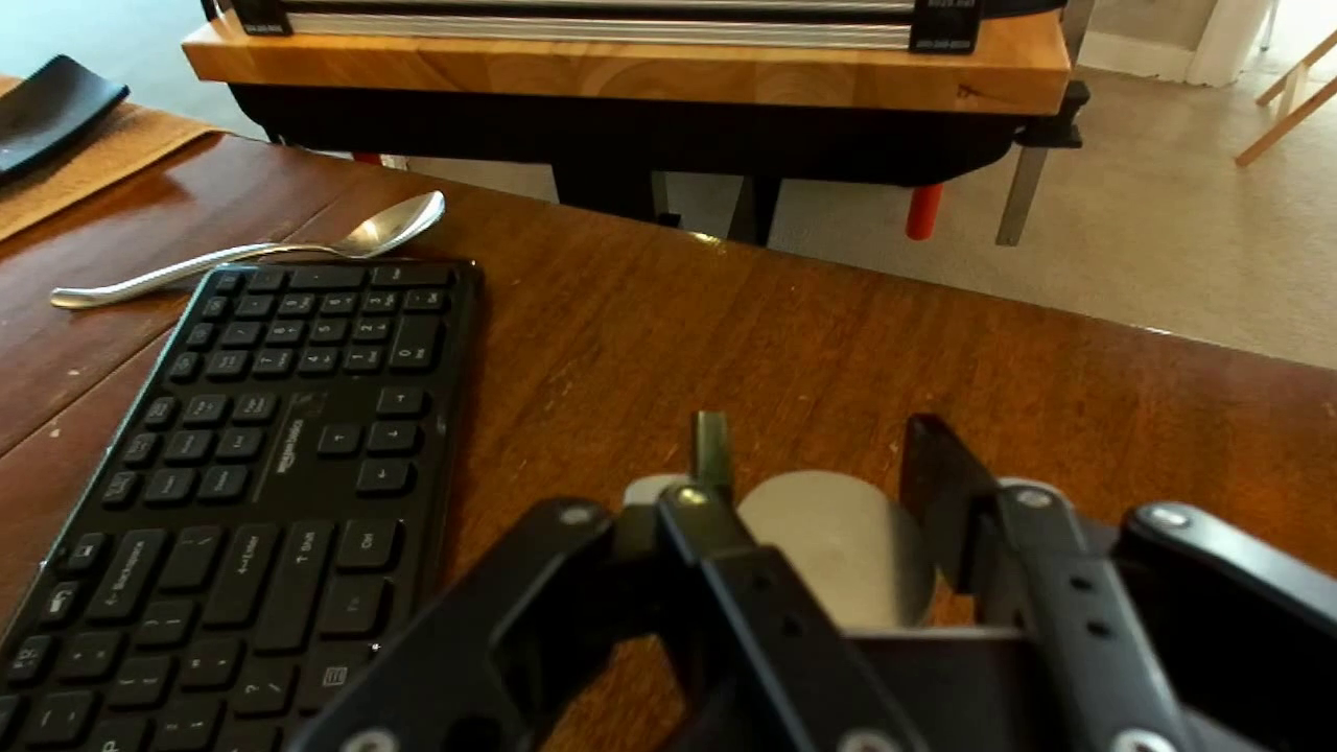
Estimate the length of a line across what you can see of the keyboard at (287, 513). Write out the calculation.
Physical size ≈ 13.8 cm
Edges: (90, 484), (441, 537)
Apparent size = √((441 - 90)² + (537 - 484)²) = 355 px
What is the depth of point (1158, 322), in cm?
139.4
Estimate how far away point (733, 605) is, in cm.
9.1
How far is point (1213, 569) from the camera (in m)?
0.106
